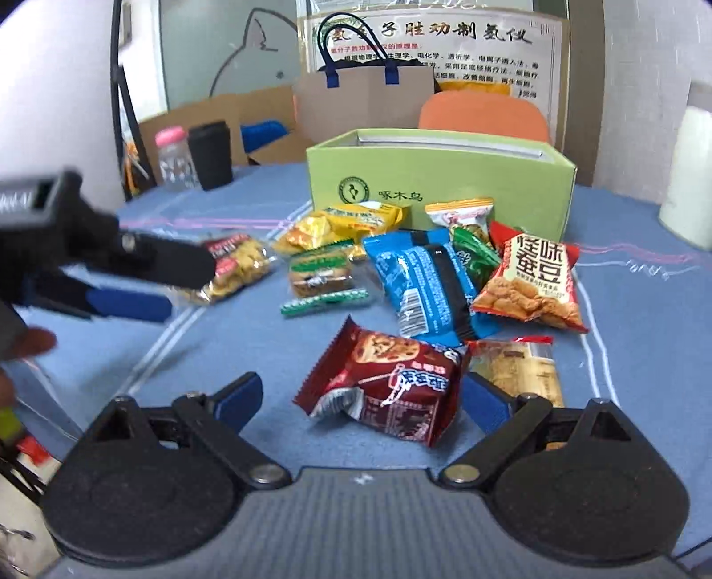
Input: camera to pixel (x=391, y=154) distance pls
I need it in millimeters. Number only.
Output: 307
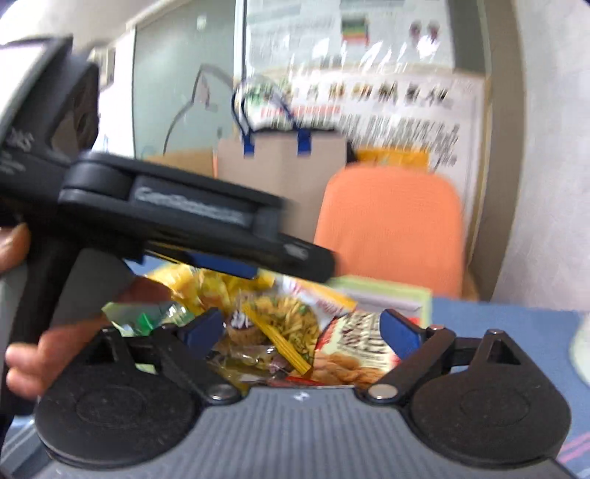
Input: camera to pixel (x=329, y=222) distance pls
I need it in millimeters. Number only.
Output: 674
